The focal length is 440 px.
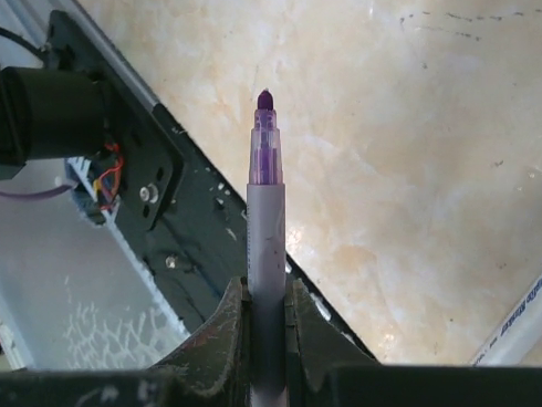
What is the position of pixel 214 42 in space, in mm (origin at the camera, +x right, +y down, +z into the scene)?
(-33, -92, 256)

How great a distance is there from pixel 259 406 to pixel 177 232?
0.654ft

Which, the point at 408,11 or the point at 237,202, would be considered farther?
the point at 237,202

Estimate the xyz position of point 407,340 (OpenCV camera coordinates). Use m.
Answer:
(0.064, 0.064, 0.196)

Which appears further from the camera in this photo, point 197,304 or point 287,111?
point 197,304

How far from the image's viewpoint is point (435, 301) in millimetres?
184

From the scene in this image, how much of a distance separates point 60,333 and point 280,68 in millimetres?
437

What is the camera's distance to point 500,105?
15.6cm

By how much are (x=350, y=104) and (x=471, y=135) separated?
0.057 metres

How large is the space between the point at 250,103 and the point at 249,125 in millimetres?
12

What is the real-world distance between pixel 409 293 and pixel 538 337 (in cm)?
5.4

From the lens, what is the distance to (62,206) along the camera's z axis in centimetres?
43.9

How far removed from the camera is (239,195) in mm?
263

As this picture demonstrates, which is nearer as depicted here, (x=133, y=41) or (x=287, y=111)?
(x=287, y=111)

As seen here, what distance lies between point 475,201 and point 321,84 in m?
0.089

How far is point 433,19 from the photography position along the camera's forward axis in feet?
0.554

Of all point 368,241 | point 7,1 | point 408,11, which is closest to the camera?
point 408,11

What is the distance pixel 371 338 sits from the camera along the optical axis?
210mm

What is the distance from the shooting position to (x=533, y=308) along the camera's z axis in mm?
149

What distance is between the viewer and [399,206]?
190 mm

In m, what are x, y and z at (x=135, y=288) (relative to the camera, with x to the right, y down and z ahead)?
(-0.112, 0.070, 0.359)

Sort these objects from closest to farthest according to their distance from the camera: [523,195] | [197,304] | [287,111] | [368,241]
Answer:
1. [523,195]
2. [368,241]
3. [287,111]
4. [197,304]

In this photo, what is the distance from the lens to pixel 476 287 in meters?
0.171
